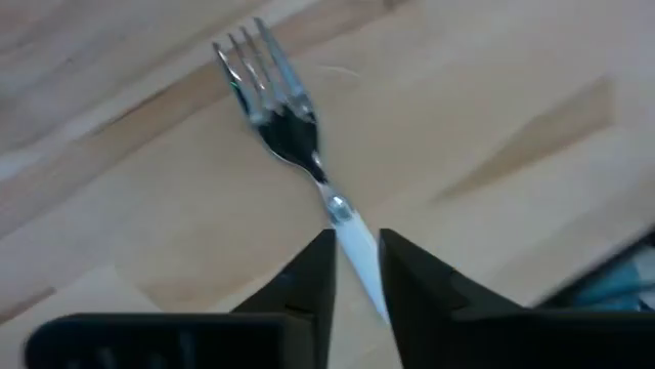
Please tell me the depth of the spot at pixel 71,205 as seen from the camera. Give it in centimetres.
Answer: The spot at pixel 71,205 sits about 12 centimetres away.
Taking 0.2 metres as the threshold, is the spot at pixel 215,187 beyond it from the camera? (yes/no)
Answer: no
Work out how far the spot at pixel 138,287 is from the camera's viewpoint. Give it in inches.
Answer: That's 6 inches.
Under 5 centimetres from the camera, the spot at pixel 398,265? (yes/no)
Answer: no
